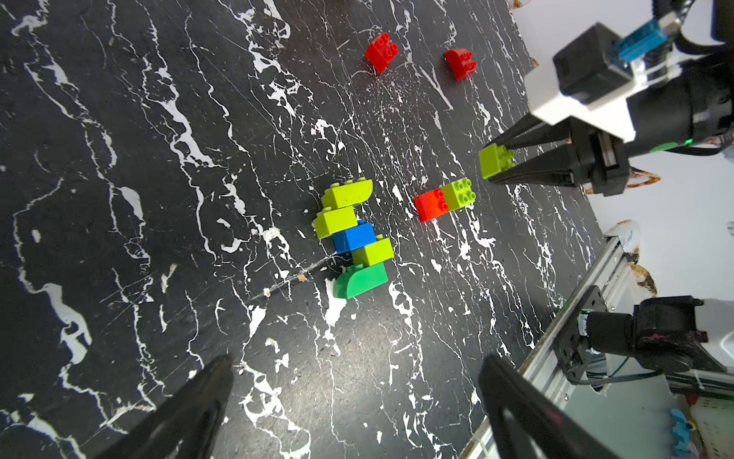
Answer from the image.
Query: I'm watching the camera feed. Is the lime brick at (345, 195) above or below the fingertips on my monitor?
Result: above
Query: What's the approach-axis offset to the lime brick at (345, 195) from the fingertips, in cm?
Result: 17
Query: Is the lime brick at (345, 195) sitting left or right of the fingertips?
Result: left
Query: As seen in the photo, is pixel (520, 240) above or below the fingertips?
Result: above
